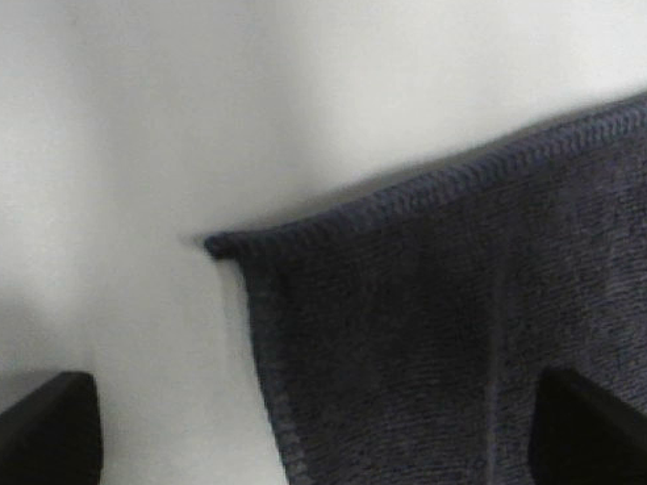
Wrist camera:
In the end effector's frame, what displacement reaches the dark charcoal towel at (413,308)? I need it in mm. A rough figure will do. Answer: right: 21, up: 12, forward: 21
